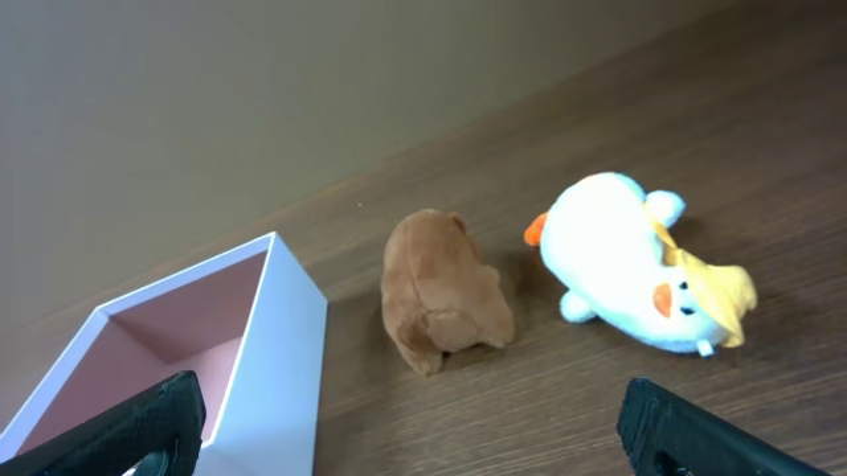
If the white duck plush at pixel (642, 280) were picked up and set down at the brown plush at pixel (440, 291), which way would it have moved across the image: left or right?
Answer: left
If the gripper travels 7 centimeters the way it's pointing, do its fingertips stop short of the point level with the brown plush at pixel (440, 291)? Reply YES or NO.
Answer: YES
